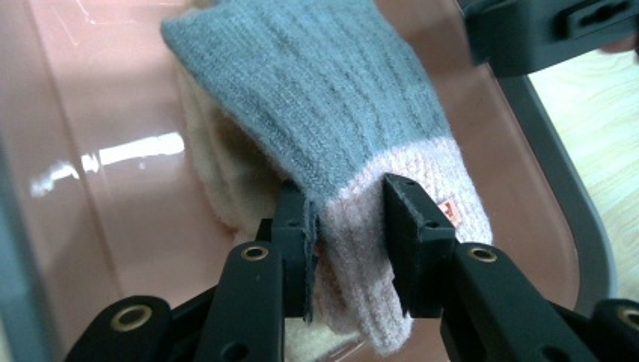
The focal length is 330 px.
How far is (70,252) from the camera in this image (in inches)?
5.27

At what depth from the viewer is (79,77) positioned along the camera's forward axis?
153 millimetres

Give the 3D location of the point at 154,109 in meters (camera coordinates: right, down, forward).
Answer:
(-0.083, -0.036, 0.164)

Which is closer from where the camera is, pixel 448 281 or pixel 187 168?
pixel 448 281

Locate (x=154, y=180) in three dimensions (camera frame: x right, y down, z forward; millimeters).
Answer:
(-79, 0, 155)

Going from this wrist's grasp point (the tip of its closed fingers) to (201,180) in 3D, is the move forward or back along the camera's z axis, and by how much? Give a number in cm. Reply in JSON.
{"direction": "forward", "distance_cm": 4.7}

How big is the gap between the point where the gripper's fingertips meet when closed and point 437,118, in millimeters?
46

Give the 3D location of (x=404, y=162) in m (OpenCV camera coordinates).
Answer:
(0.027, -0.006, 0.103)

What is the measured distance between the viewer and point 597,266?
0.462ft

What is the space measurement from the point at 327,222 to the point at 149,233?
0.10m

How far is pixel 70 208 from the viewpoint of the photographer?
0.14 metres

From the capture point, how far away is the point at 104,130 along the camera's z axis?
151 mm

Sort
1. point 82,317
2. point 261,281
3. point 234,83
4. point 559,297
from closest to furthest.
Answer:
1. point 261,281
2. point 234,83
3. point 82,317
4. point 559,297

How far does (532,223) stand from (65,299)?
21.2cm

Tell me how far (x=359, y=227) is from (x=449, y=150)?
0.05 m

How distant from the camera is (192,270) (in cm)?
15.2

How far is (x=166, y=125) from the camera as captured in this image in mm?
164

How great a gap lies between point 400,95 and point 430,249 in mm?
65

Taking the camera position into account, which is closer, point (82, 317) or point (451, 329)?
point (451, 329)

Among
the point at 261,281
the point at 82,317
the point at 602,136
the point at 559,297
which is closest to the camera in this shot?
the point at 261,281

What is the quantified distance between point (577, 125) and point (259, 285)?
0.42 m

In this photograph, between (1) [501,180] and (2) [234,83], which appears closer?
(2) [234,83]

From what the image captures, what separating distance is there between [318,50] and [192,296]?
0.392ft

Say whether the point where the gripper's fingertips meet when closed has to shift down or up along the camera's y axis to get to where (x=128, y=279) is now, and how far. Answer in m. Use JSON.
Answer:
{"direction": "down", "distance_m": 0.035}

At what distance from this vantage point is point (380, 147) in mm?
100

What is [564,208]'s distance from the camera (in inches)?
5.95

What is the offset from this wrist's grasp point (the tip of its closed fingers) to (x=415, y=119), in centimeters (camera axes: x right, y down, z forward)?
(2.4, -2.9, 0.1)
